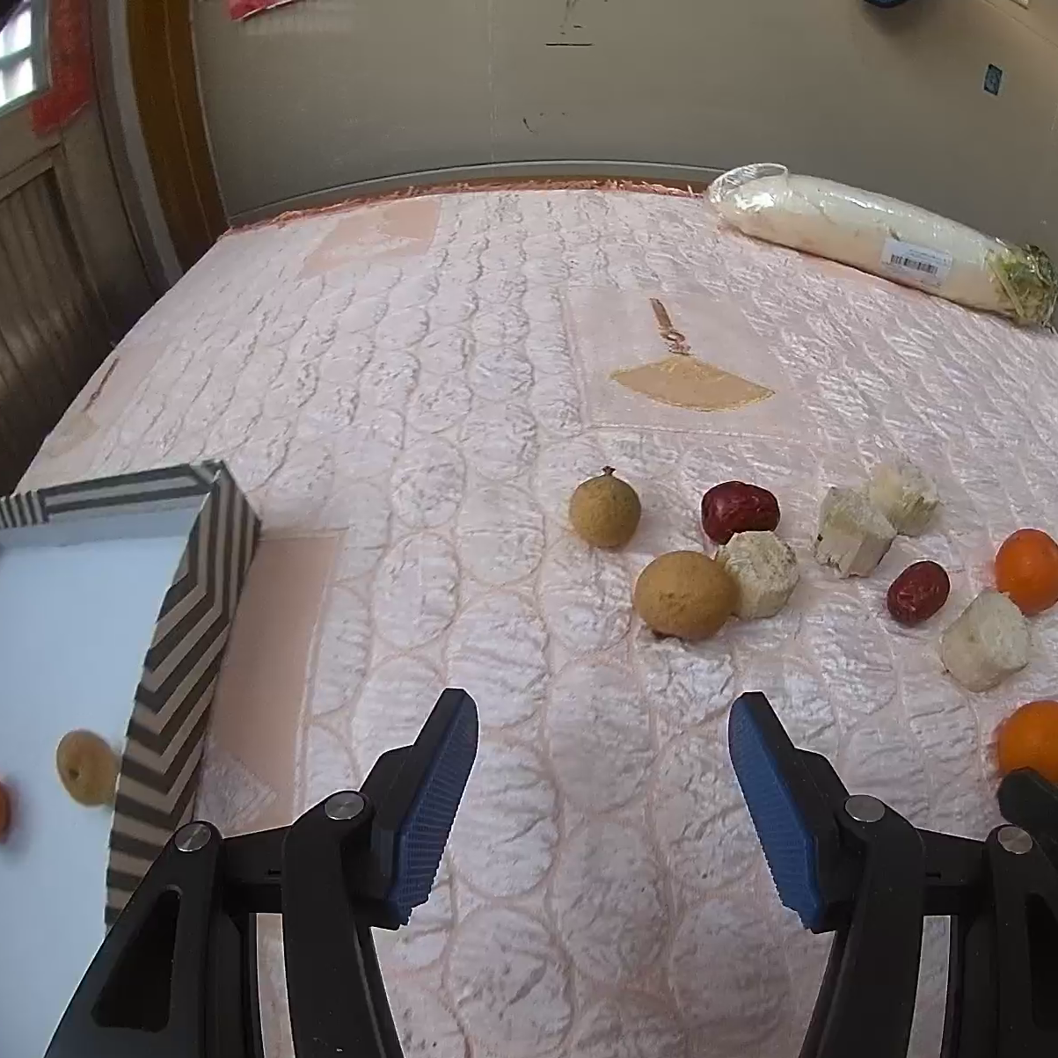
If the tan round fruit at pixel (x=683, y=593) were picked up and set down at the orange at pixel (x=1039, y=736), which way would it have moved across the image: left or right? Right.
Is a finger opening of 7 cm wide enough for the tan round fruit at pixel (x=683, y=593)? Yes.
